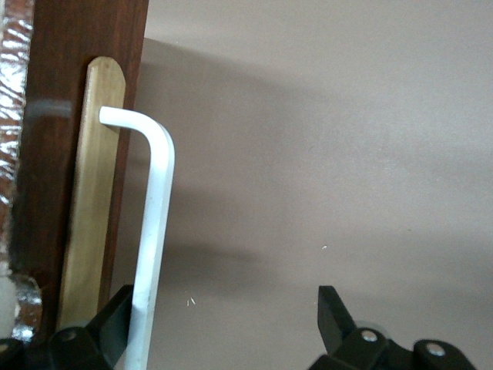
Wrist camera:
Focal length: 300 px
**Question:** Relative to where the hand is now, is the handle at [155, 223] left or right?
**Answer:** Left

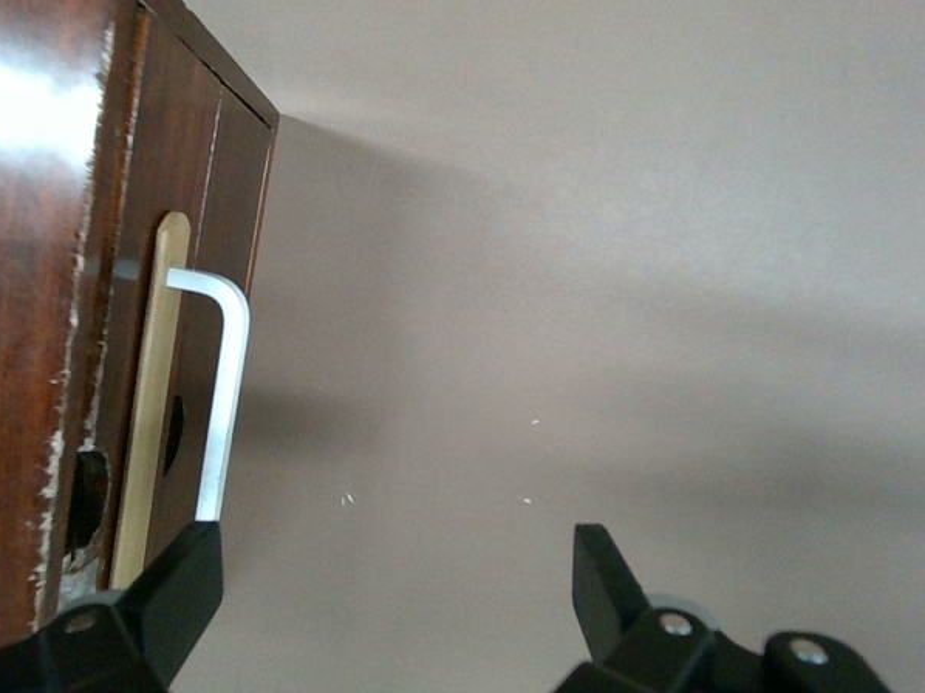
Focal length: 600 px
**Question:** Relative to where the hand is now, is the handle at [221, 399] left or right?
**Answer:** Left

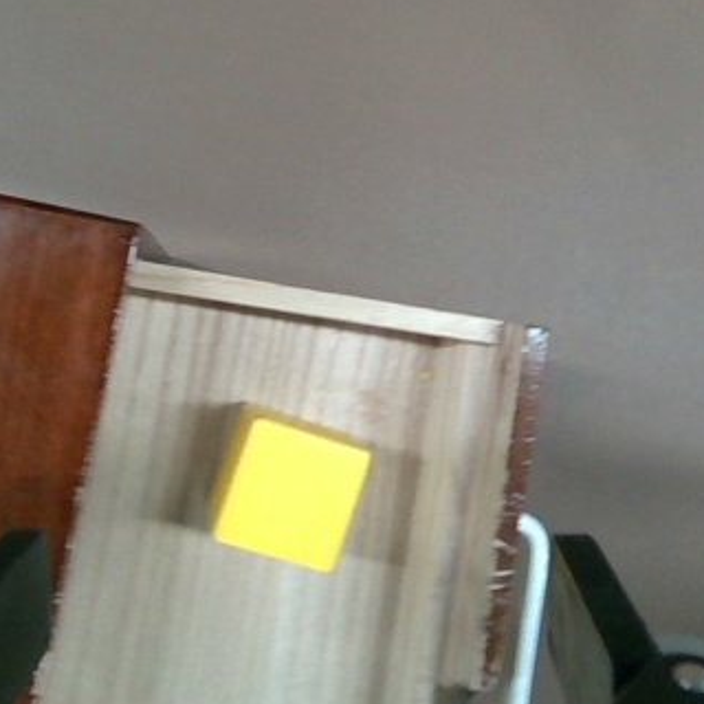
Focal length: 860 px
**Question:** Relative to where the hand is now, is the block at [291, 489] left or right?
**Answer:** Left

